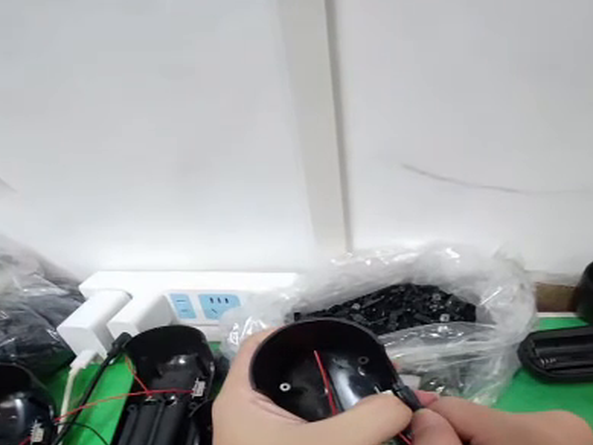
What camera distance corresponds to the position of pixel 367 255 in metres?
0.370

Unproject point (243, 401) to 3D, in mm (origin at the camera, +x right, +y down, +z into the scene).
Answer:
(-24, 99, 190)

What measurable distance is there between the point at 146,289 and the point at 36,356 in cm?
10.6

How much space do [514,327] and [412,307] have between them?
0.089 meters

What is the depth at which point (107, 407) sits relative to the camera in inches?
12.97

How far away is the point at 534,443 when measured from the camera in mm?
149

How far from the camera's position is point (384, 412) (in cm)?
16.6

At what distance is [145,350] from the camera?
341 millimetres

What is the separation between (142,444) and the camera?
0.870ft

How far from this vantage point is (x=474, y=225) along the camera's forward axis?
1.235 ft

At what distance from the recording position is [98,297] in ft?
1.305

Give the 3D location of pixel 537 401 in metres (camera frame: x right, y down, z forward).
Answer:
(0.167, 0.157, 0.293)

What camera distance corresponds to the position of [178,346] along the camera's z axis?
35.0 centimetres

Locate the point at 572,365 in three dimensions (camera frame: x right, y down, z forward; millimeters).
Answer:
(185, 121, 291)
